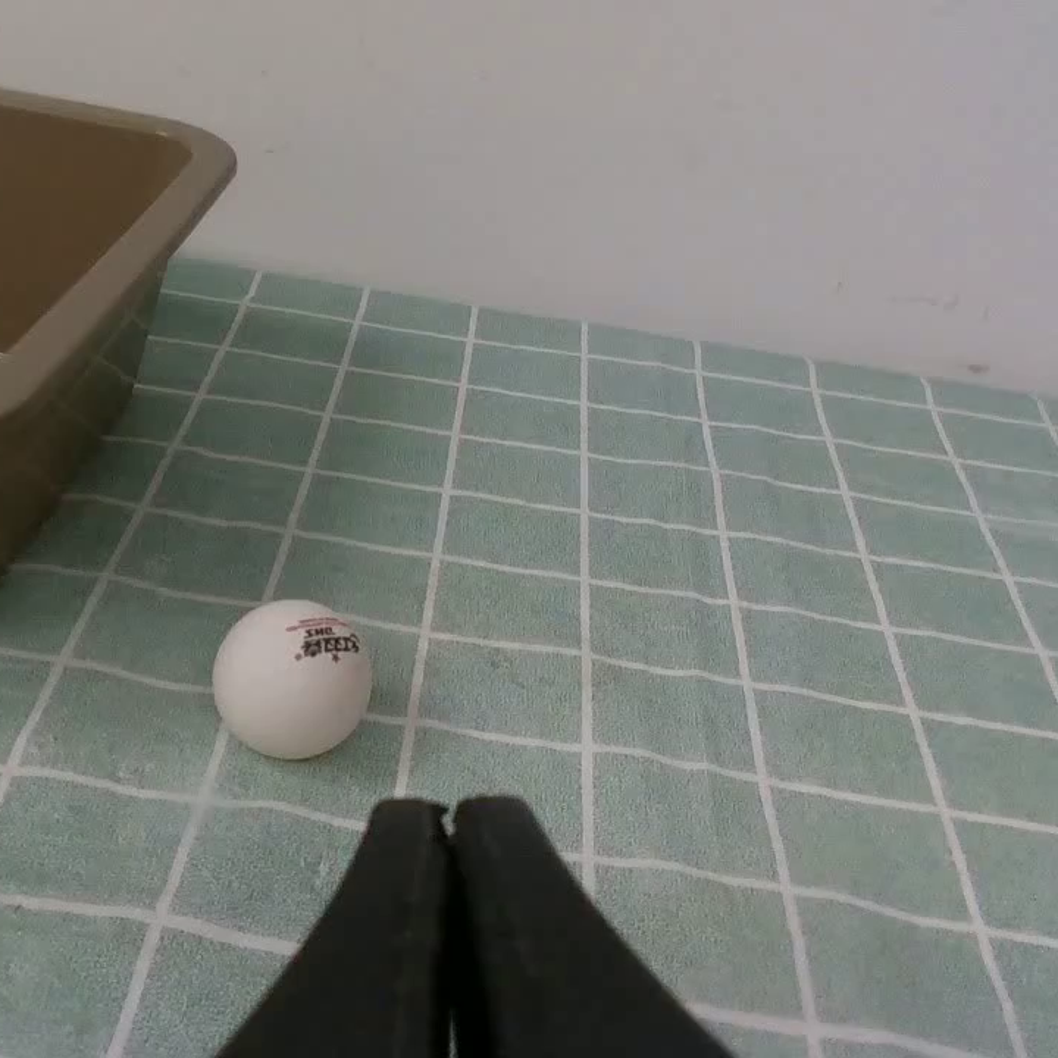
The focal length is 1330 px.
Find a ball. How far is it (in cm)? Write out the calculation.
Pixel: (291, 673)
Endpoints: (213, 679), (371, 679)
Apparent span = 371 − 213 = 158 px
Actual span ≈ 3.9 cm
Distance = focal length × actual span ÷ apparent span = 1330 × 3.9 ÷ 158 = 32.8 cm
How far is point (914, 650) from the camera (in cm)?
42.0
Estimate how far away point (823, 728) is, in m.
0.384
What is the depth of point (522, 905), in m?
0.093
